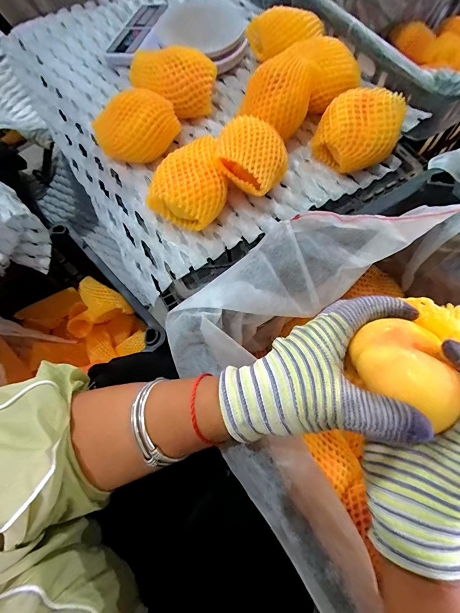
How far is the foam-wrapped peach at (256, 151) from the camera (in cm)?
38.5
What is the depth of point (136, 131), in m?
0.388
